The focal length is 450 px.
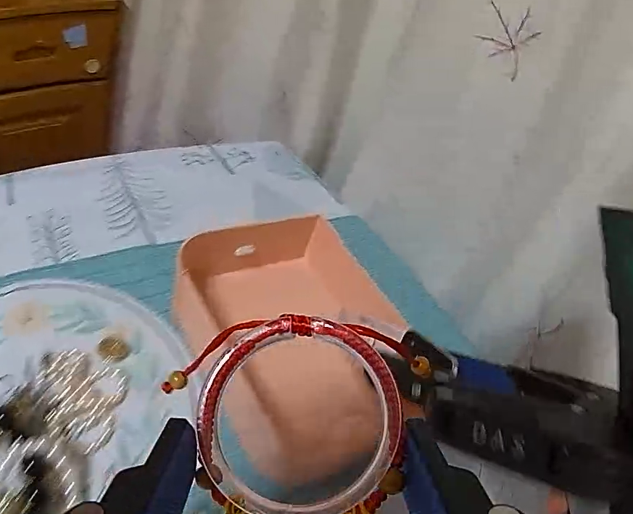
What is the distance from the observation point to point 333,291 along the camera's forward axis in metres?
0.356

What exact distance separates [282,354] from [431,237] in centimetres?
18.5

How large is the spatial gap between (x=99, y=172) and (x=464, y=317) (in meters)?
0.373

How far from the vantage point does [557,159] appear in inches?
11.51

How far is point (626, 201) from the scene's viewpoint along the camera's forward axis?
26.0 centimetres

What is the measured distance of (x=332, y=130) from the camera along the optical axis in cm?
54.1

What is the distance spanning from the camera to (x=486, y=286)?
374 mm

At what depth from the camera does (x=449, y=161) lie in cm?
36.4

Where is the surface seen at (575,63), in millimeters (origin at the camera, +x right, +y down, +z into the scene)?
(183, -143, 258)

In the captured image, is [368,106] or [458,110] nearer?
[458,110]

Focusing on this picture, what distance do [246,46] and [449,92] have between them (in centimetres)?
35.8

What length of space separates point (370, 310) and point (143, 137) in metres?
0.635

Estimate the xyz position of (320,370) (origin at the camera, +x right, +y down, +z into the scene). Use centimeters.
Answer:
(0.3, 7.8, 30.2)

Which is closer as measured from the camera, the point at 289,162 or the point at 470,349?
the point at 470,349

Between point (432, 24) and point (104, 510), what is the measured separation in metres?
0.387

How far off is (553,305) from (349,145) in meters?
0.299

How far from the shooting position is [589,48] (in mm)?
246

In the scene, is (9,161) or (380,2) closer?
(380,2)

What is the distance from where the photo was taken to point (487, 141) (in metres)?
0.330

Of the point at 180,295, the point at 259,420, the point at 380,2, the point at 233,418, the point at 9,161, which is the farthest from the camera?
the point at 9,161

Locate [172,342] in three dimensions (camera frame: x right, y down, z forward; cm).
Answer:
(-9.5, 5.6, 28.2)

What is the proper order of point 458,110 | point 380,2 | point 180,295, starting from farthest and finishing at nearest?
point 380,2
point 458,110
point 180,295

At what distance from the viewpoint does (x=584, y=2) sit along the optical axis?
0.235 meters
